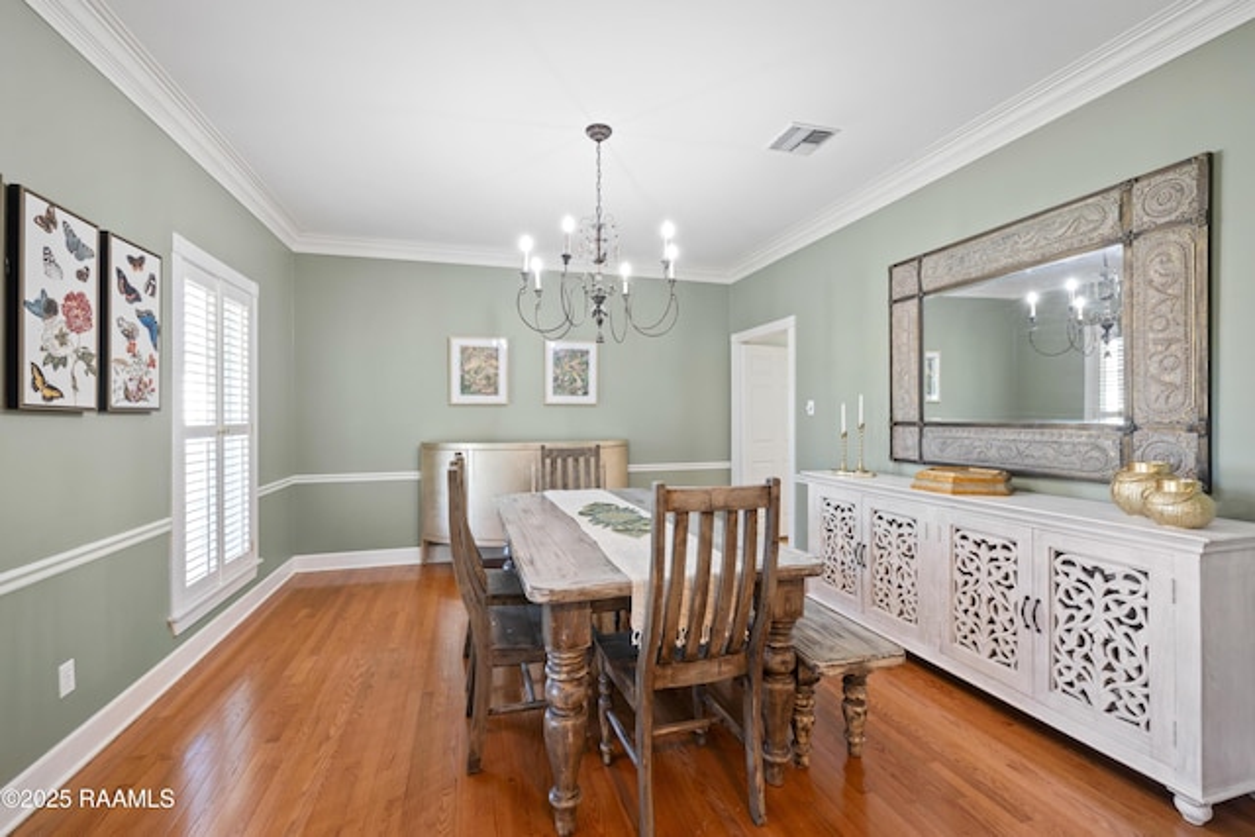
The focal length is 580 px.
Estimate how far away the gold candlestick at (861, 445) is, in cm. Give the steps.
Opposite edges: (859, 414), (871, 476)
True span ≈ 39.7 cm
Span in pixels = sqrt((871 - 859)^2 + (476 - 414)^2) = 63 px
Depth = focal length * true span / span in pixels = 580 * 39.7 / 63 = 365.5 cm
